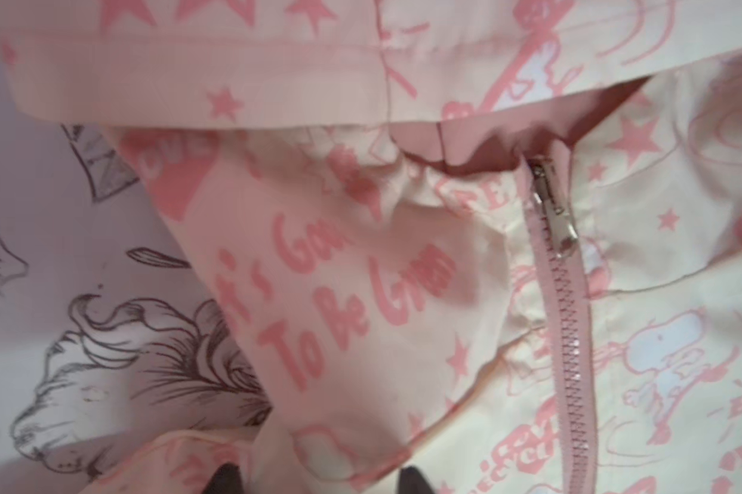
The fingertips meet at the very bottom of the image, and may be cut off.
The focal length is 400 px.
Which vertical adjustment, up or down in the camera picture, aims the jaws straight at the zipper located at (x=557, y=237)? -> up
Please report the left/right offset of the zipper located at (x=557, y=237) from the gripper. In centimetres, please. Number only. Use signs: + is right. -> +7.5
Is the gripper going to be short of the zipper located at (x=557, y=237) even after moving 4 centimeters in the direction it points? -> Yes
